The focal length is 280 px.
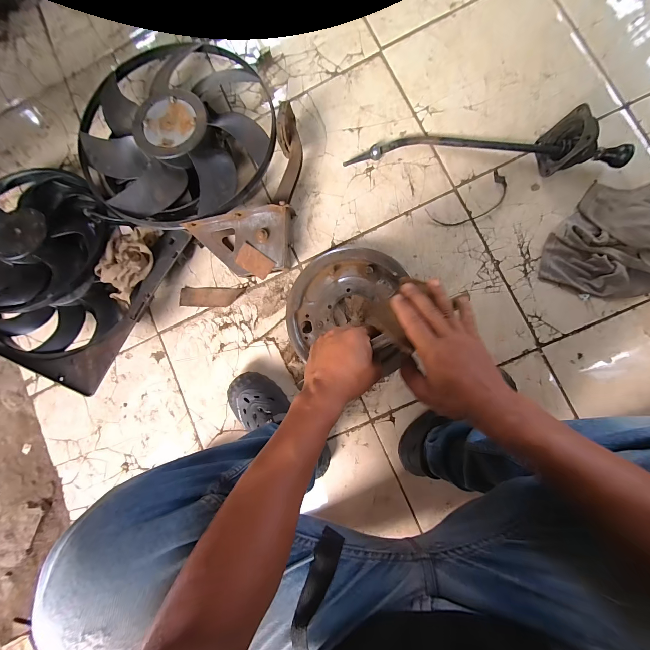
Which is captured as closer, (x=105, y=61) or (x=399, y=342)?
(x=399, y=342)

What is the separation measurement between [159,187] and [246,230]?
8.71 inches

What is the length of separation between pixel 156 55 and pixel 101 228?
47.1 cm

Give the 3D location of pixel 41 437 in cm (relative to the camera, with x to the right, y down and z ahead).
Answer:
(-72.6, 28.7, 71.8)

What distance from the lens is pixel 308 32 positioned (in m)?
0.688

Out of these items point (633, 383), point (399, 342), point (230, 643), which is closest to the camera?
point (230, 643)

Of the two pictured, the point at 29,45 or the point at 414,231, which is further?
the point at 29,45

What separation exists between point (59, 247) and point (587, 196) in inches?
46.39

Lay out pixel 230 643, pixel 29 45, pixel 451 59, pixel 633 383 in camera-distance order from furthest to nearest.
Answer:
1. pixel 29 45
2. pixel 451 59
3. pixel 633 383
4. pixel 230 643

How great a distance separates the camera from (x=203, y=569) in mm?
215

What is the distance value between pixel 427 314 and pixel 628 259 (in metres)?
0.583

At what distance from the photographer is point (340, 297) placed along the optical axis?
64.6 cm

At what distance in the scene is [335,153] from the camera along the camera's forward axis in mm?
679

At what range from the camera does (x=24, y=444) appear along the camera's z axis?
70.4 cm

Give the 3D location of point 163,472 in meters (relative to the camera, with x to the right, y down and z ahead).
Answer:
(-0.187, 0.172, 0.326)

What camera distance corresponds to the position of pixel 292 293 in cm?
64.3

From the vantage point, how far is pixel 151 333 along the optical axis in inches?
28.01

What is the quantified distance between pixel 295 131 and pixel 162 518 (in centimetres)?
69.1

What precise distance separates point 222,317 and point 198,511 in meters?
0.482

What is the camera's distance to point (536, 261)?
620 millimetres

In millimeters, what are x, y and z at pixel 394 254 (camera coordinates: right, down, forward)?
(164, -166, 662)

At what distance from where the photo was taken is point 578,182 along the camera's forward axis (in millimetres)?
613

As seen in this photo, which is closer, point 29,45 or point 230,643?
point 230,643
